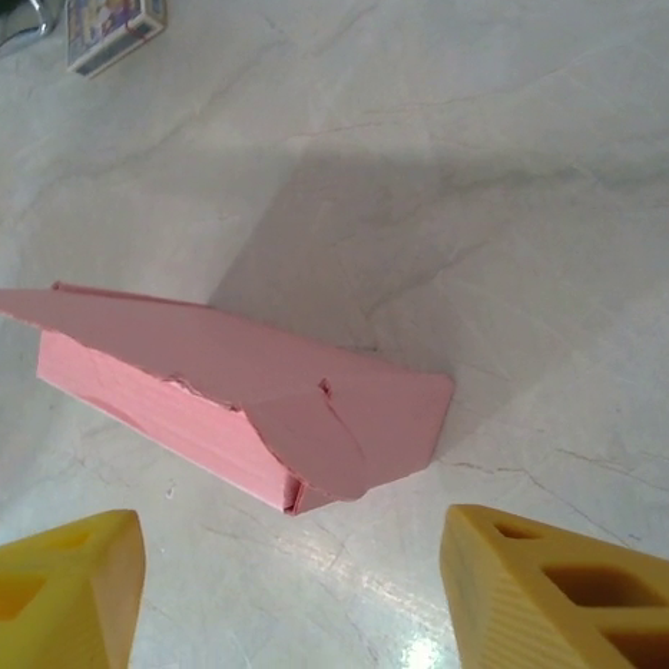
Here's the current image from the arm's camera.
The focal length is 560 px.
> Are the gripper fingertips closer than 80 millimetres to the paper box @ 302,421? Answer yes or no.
Yes
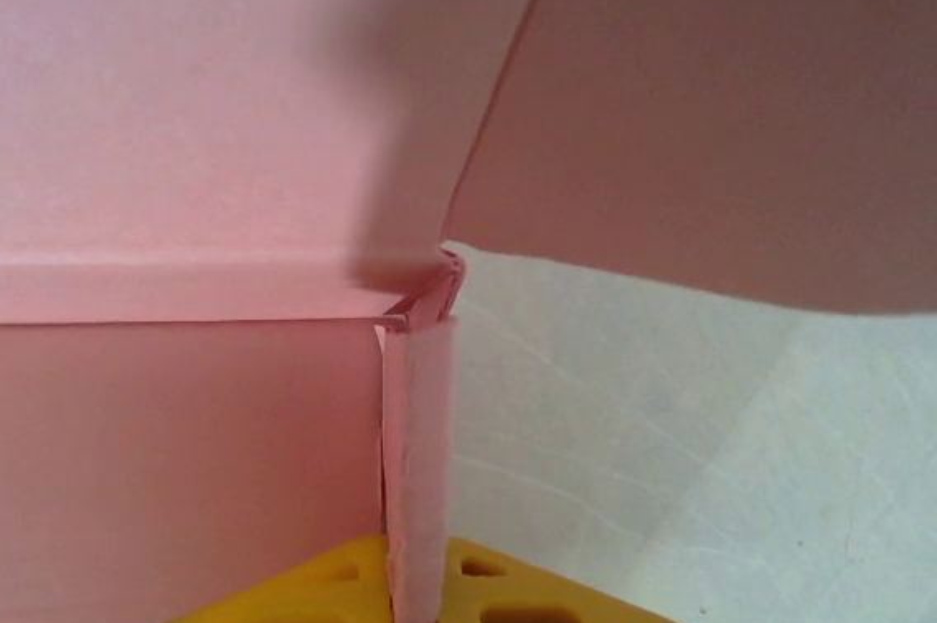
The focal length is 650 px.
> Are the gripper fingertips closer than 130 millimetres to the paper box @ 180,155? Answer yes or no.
Yes
